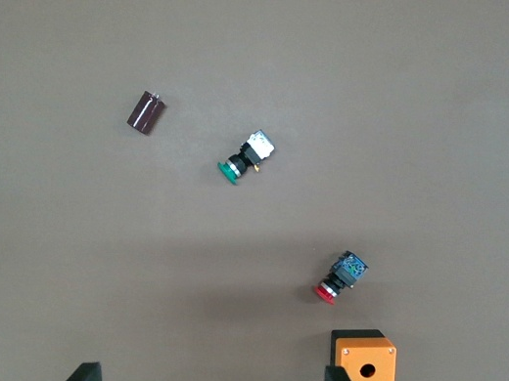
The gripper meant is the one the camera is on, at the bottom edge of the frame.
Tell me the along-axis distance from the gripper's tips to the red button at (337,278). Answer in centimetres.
38.4 cm
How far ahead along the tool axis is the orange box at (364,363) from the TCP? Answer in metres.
0.347 m
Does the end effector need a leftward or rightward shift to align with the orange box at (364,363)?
right
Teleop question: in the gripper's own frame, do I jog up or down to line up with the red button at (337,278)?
down
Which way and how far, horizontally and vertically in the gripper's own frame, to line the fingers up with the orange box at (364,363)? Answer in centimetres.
18.7 cm to the right, 16.1 cm down
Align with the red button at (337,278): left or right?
right
